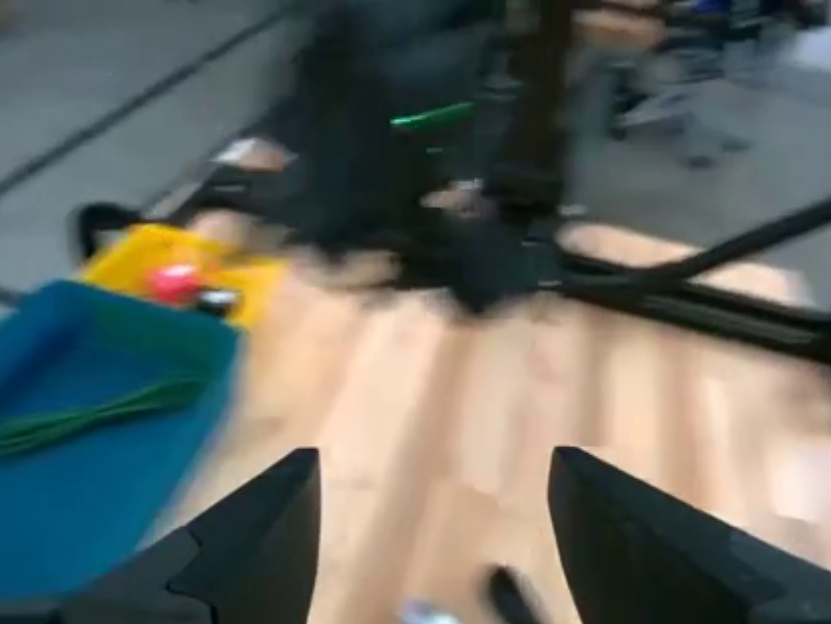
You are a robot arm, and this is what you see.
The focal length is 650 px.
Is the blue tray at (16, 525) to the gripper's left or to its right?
left
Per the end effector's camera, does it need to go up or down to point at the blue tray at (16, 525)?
down
